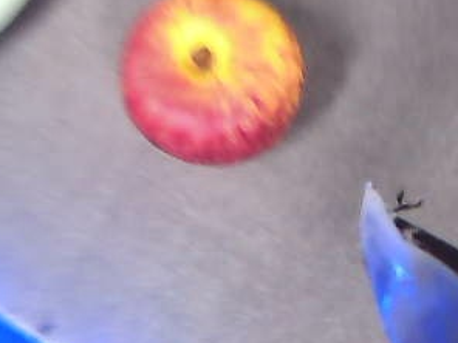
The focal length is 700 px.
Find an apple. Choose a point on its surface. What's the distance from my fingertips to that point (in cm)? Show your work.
Where the fingertips would meet: at (135, 223), depth ≈ 13.4 cm
Apple: at (212, 73), depth ≈ 26.9 cm
Forward = object depth − fingertip depth = 26.9 − 13.4 = 13.5 cm
Right of the fingertips ≈ 3.0 cm
Down from the fingertips ≈ -3.2 cm
Distance = √(forward² + right² + down²) = √(13.5² + 3.0² + (-3.2)²) = 14.2 cm
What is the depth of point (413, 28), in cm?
30.9
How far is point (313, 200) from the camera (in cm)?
30.5
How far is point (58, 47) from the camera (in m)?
0.34
